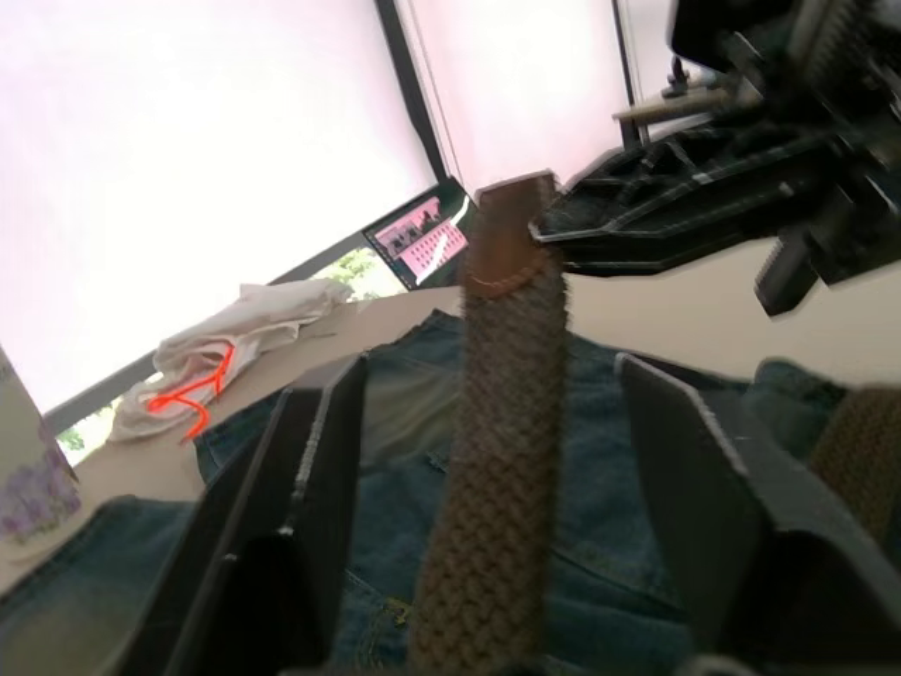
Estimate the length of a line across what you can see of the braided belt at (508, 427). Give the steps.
Actual size: about 2.3 cm
Edge pixels: (458, 421), (562, 434)
Size in pixels = sqrt((562 - 458)^2 + (434 - 421)^2) = 105 px
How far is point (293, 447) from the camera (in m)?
0.069
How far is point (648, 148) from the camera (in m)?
0.143
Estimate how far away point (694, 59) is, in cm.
19.2
